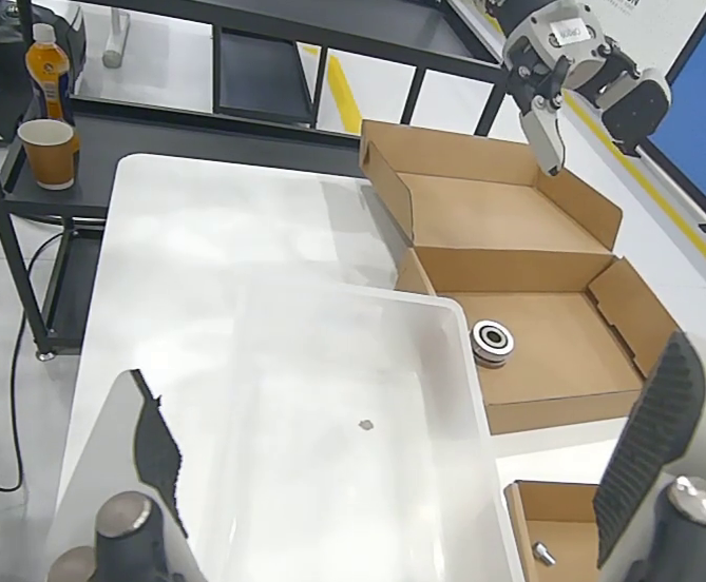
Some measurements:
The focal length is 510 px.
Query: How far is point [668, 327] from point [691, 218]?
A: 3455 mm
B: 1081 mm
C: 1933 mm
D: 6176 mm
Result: C: 1933 mm
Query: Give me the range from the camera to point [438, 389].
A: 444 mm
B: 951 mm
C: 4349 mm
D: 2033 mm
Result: A: 444 mm
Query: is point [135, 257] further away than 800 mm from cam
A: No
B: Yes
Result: A: No
